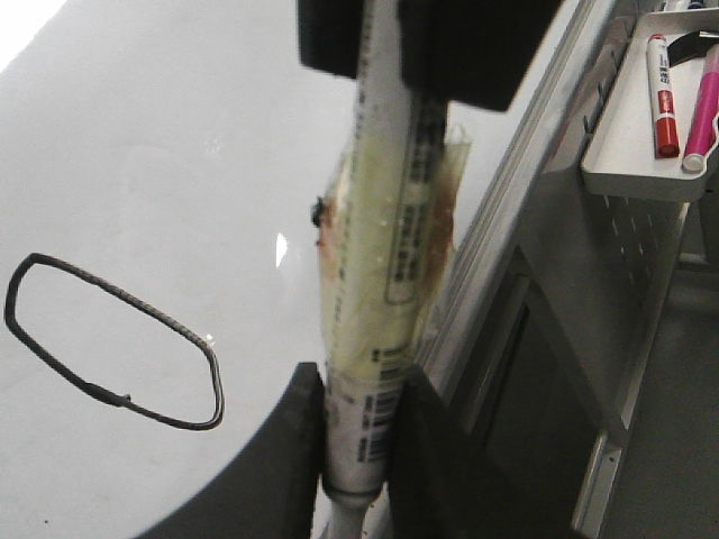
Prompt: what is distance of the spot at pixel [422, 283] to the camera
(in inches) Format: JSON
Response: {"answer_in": 4}

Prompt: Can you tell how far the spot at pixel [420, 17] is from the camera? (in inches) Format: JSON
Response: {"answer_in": 3}

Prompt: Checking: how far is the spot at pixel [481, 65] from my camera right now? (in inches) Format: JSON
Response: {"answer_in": 3}

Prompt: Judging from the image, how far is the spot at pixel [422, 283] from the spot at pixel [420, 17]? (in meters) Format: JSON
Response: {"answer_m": 0.04}

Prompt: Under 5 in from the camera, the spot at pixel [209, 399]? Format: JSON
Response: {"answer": false}

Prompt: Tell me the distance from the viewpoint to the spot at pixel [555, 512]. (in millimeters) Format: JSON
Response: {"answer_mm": 523}

